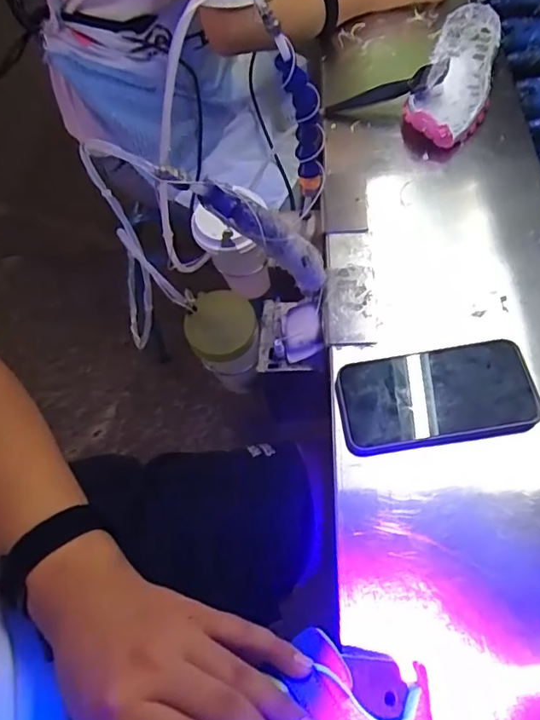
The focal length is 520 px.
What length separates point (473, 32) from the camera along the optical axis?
65.0cm

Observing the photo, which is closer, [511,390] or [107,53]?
[511,390]

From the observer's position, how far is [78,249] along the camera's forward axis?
1.717 metres

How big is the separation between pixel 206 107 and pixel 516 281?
560mm

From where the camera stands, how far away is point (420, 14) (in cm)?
71.6

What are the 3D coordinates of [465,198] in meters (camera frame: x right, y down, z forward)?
(0.214, -0.177, 0.543)

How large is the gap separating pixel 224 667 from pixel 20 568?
15.1 cm

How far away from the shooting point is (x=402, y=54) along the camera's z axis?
27.05 inches

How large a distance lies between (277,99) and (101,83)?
0.289 m

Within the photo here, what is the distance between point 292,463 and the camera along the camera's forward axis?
1.932 feet

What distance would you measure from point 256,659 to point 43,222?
169.6 centimetres

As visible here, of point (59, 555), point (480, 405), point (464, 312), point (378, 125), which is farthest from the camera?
point (378, 125)

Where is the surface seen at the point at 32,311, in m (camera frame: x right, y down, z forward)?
(-0.653, -0.138, 1.469)

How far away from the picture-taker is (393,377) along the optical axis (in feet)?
1.467

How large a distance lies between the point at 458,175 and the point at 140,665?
539mm

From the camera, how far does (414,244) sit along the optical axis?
1.711 feet

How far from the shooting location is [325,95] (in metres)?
0.808

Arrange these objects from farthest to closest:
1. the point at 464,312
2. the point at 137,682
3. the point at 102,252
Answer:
1. the point at 102,252
2. the point at 464,312
3. the point at 137,682

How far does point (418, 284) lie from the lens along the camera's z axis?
1.639ft

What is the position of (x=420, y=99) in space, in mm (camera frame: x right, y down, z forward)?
(180, -313, 589)

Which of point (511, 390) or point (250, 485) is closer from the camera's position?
point (511, 390)

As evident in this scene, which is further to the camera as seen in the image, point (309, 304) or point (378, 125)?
point (378, 125)

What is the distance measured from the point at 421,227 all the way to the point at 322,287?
0.130m
